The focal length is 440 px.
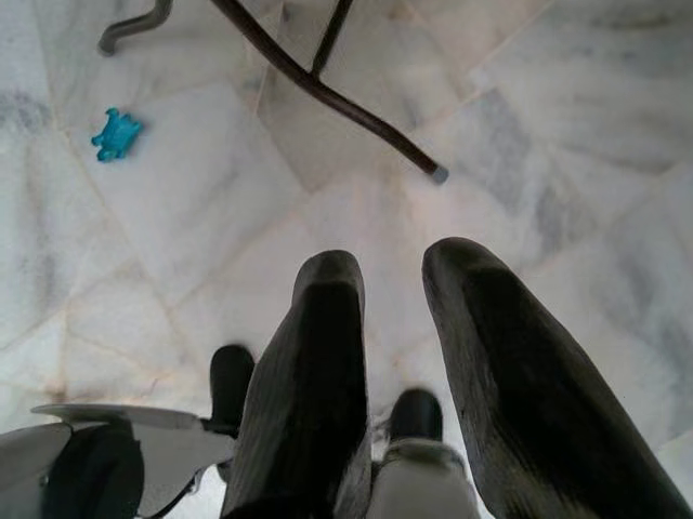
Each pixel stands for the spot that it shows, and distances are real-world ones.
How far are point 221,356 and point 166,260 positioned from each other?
0.585 ft

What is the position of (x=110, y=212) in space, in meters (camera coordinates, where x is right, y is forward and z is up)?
(-0.391, 0.710, 0.073)

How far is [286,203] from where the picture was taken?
68.0 centimetres

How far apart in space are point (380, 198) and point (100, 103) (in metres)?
0.511

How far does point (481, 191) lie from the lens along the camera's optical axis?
65.6 cm

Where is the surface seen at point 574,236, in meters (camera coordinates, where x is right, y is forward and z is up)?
(0.329, 0.633, 0.030)

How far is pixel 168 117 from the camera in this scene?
2.365ft

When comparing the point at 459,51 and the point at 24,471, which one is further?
the point at 459,51

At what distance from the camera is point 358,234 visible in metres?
0.664

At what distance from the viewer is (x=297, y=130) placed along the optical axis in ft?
2.278

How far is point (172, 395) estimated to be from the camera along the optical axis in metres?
0.660

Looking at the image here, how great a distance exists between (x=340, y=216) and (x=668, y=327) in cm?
48.9

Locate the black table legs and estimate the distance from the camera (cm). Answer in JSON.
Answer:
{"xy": [318, 85], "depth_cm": 55.3}

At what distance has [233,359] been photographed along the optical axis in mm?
651

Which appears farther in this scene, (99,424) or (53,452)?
(99,424)

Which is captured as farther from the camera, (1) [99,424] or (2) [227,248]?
(2) [227,248]

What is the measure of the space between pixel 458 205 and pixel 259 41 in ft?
1.167

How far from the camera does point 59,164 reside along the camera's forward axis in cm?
73.2
